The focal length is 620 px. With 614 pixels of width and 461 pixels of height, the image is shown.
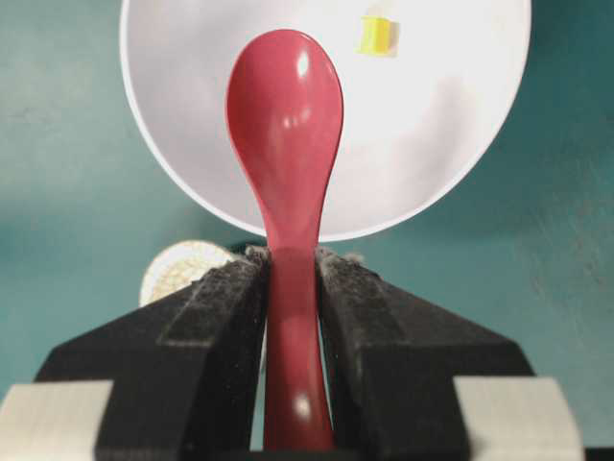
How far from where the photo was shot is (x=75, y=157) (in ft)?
1.09

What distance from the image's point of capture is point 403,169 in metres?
0.25

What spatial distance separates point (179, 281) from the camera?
301mm

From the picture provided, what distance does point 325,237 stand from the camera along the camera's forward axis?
23.3 centimetres

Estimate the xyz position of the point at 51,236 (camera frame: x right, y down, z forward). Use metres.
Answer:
(-0.139, -0.002, 0.344)

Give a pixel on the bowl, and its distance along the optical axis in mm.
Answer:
(451, 126), 244 mm

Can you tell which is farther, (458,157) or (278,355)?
(458,157)

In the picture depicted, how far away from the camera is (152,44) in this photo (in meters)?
0.24

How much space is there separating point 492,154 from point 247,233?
122 mm

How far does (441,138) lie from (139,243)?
0.17m

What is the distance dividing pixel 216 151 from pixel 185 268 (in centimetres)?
6.6

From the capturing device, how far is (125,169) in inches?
12.79

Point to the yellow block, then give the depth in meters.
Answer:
(374, 36), 0.256 meters

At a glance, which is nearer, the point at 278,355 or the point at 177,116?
the point at 278,355

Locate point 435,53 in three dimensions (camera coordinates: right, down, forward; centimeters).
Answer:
(5.5, -7.8, 26.0)

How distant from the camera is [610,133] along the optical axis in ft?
0.85

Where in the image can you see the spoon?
(286, 134)

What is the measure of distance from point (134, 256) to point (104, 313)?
3.9 cm

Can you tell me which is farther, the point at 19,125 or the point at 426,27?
the point at 19,125

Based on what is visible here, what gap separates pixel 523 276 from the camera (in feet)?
0.92
